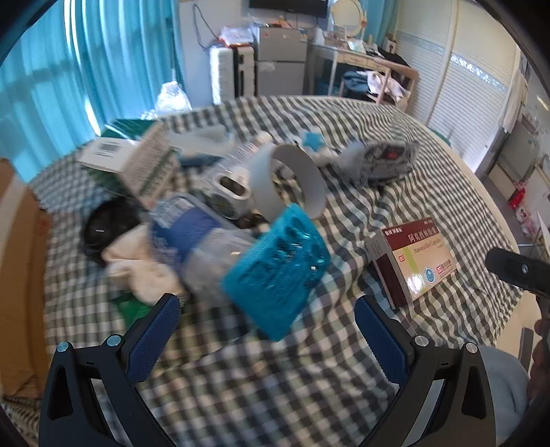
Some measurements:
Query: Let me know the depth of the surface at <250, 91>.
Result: 131.9 centimeters
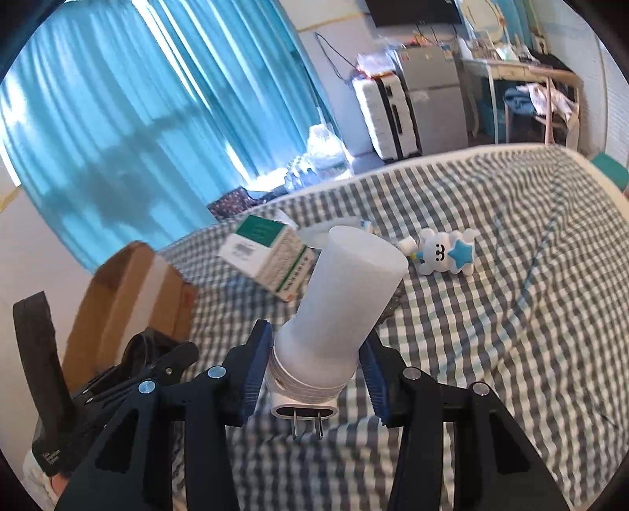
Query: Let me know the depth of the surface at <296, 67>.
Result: 139.5 centimeters
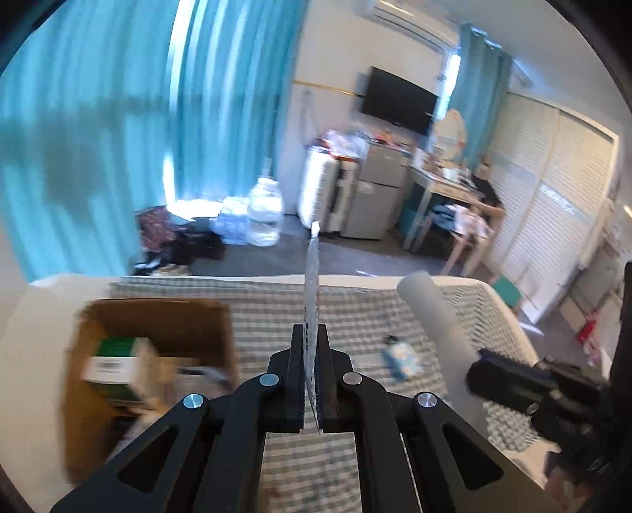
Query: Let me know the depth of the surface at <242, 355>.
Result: 39.5 centimeters
